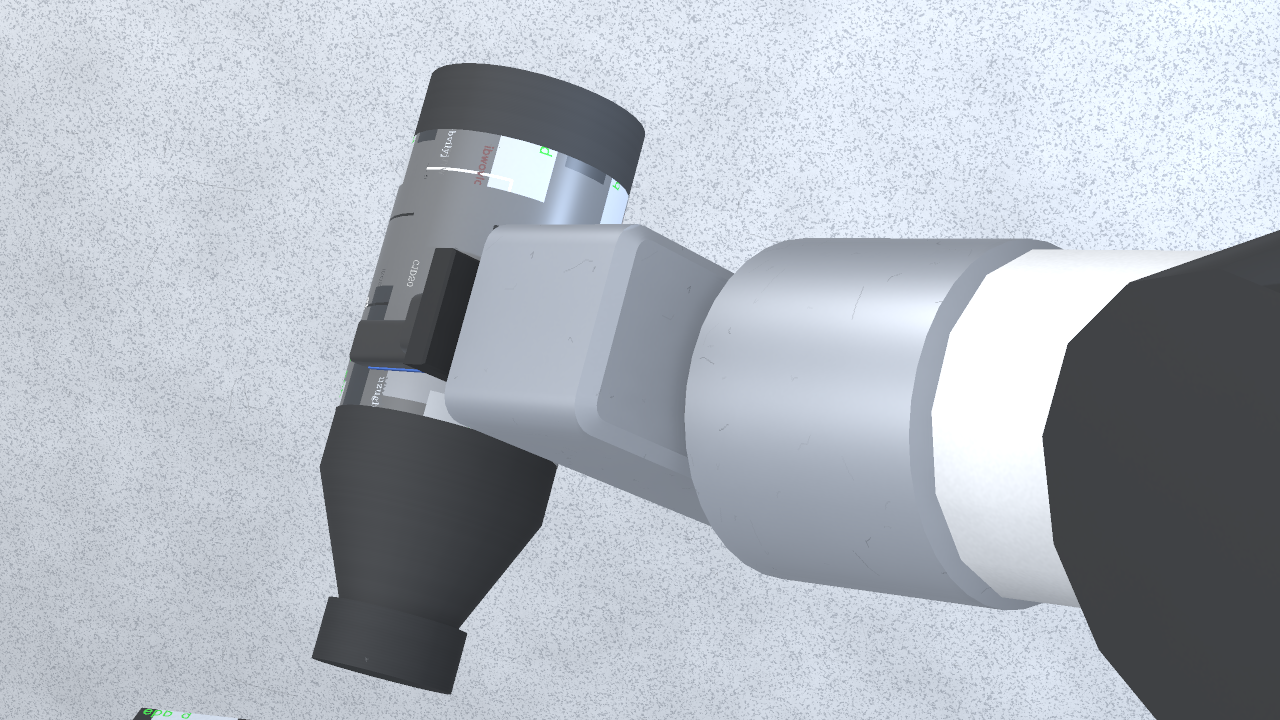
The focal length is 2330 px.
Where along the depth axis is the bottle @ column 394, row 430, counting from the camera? 47.3 centimetres
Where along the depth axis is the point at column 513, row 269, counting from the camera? 41.8 centimetres
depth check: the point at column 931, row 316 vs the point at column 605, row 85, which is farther the point at column 605, row 85
